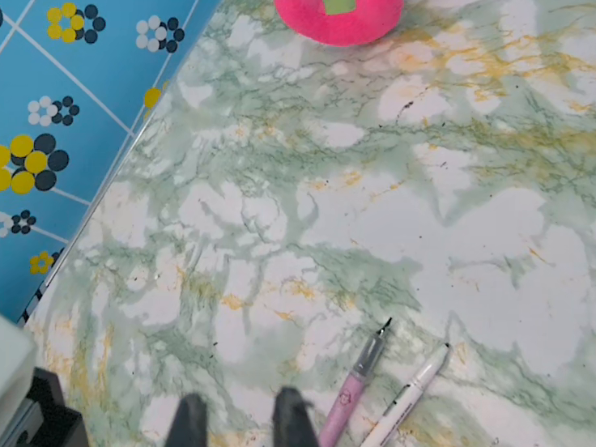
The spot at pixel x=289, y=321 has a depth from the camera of 443 millimeters.
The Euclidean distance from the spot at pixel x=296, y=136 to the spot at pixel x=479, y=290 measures 203 millimeters.
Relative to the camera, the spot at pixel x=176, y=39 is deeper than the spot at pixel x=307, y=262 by 261 millimeters.
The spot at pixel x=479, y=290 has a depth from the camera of 372 millimeters.
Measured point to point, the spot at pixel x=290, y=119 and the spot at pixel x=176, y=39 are 294 millimeters apart.
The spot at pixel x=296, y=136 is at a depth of 499 millimeters.
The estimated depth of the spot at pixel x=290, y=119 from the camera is 511 millimeters.
